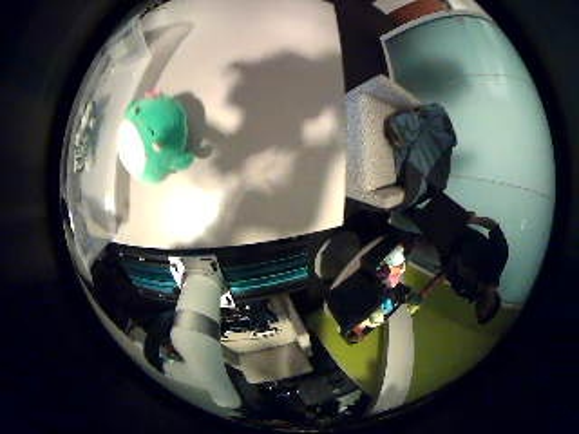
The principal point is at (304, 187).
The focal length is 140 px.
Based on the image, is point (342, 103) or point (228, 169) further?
point (342, 103)

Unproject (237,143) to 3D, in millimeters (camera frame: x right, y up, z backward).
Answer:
(-122, 72, -219)

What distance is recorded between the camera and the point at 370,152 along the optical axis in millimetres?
789

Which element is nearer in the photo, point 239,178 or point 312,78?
point 239,178

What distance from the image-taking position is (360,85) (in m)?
0.740

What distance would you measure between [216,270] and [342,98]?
52.2cm

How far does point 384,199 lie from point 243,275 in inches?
29.40

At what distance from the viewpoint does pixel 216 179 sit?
21.0 cm

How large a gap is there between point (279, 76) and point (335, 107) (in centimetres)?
14.5

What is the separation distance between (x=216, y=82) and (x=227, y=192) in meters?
0.209

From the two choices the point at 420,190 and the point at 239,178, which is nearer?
the point at 239,178

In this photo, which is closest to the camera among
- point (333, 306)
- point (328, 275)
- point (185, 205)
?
point (185, 205)

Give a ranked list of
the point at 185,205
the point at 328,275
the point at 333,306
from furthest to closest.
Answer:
1. the point at 328,275
2. the point at 333,306
3. the point at 185,205

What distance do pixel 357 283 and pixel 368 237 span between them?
0.894 metres

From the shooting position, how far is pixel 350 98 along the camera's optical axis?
2.768ft

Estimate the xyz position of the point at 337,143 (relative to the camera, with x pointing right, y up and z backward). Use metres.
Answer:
(0.071, 0.096, -0.307)

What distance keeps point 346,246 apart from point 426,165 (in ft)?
3.735

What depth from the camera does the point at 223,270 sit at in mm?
263

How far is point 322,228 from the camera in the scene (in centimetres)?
32.1

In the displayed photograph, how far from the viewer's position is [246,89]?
0.682ft

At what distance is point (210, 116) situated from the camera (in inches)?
7.46

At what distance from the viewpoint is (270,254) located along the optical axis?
1.029ft

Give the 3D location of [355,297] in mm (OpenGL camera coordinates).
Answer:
(284, -664, -622)
